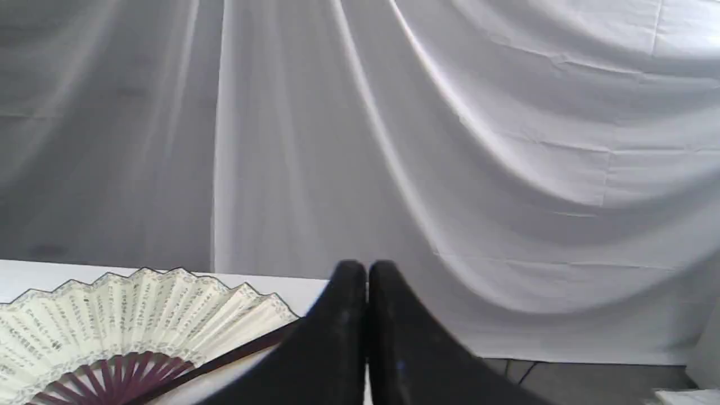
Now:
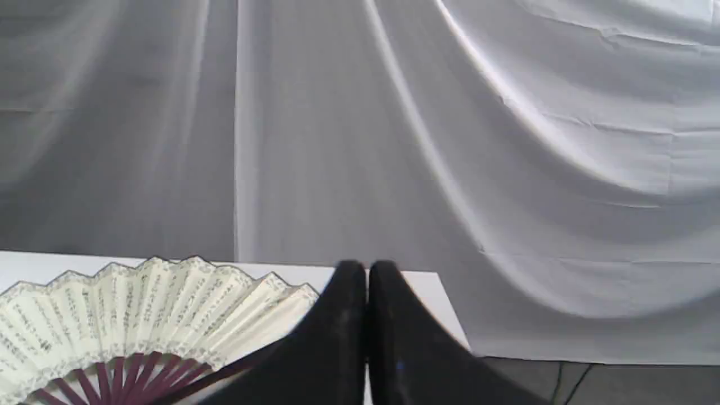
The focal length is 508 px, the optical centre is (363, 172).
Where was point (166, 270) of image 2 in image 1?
[155, 280]
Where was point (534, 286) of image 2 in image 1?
[485, 285]
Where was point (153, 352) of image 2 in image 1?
[146, 351]
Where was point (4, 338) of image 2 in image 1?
[22, 339]
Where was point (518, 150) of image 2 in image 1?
[473, 163]
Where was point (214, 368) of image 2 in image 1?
[195, 365]
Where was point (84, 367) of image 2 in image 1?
[90, 363]
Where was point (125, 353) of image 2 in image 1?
[122, 352]
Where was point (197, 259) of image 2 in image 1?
[181, 270]
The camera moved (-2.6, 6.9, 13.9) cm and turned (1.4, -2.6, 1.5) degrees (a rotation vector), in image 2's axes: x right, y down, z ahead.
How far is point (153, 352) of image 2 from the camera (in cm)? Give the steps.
Same point in image 1: (146, 351)
Lens distortion: small
With the camera's turn undone = (146, 351) rotated by (-1.4, 2.6, -1.5) degrees = (176, 367)
Disparity in x = 176 - 153 = 23 px
Pixels from centre = 176 - 363 = -187 px
Depth = (focal length * move right - pixels from centre * move ahead) / disparity = (508 * (-2.6) - (-187) * 13.9) / 23 = (-1320.8 - (-2599.3)) / 23 = 1278.5 / 23 = 55.6 cm
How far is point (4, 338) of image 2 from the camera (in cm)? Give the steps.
Same point in image 1: (22, 339)
Lens distortion: small
With the camera's turn undone = (22, 339) rotated by (-1.4, 2.6, -1.5) degrees = (56, 356)
Disparity in x = 56 - 4 = 52 px
Pixels from centre = 56 - 363 = -307 px
Depth = (focal length * move right - pixels from centre * move ahead) / disparity = (508 * (-2.6) - (-307) * 13.9) / 52 = (-1320.8 - (-4267.3)) / 52 = 2946.5 / 52 = 56.7 cm
